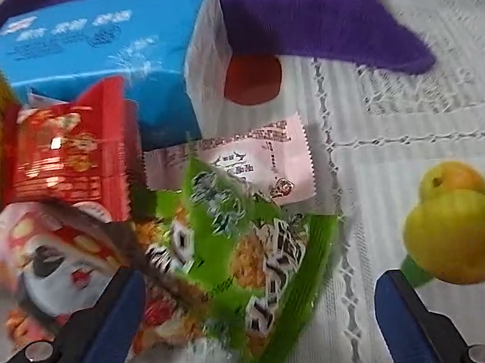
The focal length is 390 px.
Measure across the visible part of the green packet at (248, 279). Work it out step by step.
Actual size ≈ 7.4 cm
Edges: (137, 233), (313, 307)
Size in pixels = √((313 - 137)² + (307 - 233)²) = 191 px
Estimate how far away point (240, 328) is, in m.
0.125
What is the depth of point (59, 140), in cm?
14.1
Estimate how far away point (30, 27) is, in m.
0.201
